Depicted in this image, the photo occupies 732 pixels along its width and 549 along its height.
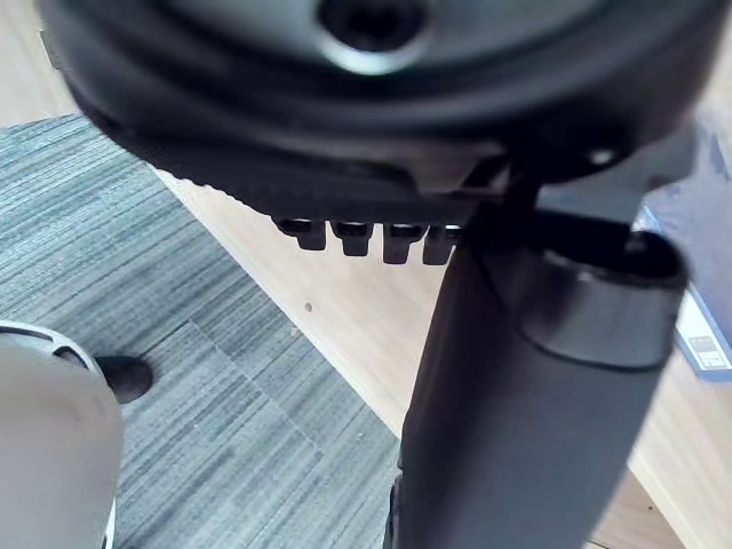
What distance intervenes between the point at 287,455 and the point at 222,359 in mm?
196

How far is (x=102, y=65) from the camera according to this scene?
0.04 m

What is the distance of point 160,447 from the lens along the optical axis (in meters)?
0.50

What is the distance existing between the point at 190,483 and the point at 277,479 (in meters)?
0.13

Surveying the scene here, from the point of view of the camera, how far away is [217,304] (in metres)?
0.56

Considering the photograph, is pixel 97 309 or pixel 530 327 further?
pixel 97 309

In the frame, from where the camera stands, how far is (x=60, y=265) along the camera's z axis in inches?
18.95

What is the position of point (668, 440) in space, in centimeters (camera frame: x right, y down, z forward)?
(23.0, 12.0, 26.8)

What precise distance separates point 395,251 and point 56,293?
0.57 m

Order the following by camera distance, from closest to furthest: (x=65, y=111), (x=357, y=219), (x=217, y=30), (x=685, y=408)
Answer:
(x=217, y=30) → (x=357, y=219) → (x=685, y=408) → (x=65, y=111)

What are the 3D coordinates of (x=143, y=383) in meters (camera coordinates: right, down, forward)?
(-0.345, 0.137, 0.499)

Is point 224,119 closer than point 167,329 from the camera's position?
Yes

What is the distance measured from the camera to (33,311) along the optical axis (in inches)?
18.10

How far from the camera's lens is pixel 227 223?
0.54 m

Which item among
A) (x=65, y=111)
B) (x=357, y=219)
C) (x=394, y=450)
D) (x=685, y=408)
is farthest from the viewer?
(x=394, y=450)

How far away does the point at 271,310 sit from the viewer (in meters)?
0.60

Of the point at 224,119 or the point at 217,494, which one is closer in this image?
the point at 224,119

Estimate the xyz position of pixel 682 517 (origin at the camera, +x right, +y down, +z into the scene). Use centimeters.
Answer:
(23.9, 18.0, 26.2)

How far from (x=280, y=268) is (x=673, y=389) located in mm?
505

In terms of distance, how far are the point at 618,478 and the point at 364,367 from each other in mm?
570

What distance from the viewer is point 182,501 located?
19.72 inches

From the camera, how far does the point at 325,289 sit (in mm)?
584

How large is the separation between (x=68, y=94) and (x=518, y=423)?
63.8cm
